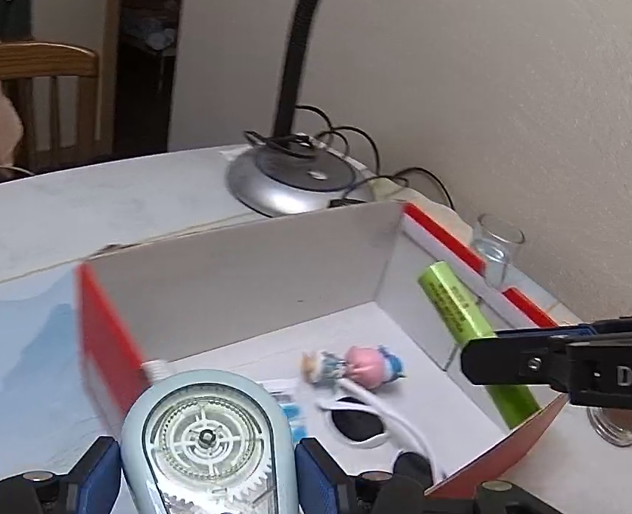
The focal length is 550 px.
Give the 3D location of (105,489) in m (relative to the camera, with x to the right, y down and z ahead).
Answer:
(-0.047, 0.053, 0.112)

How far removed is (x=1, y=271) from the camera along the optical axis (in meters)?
0.44

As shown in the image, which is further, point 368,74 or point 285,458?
point 368,74

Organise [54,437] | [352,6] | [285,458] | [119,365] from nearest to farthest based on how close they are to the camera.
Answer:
[285,458]
[119,365]
[54,437]
[352,6]

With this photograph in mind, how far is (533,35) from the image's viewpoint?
0.63m

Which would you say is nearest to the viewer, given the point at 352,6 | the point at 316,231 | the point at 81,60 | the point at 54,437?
the point at 54,437

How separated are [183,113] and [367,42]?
54.3 cm

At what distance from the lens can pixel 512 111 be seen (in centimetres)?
68.9

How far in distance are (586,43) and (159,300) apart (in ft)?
1.90

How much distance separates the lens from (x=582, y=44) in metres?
0.59

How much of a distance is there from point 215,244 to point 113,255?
0.07m

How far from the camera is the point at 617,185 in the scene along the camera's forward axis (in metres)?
0.61

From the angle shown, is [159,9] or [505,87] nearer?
[505,87]

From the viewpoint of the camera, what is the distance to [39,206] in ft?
1.76

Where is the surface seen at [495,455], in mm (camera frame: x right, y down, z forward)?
(102, 103, 277)

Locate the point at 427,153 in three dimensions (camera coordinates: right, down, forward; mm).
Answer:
(168, -154, 802)

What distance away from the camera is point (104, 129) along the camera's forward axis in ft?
7.24

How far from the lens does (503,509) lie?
0.289 ft

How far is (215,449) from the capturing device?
5.44 inches

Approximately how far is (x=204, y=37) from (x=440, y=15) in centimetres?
56.0

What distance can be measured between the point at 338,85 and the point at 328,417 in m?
0.63

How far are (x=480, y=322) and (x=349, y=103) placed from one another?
707 millimetres
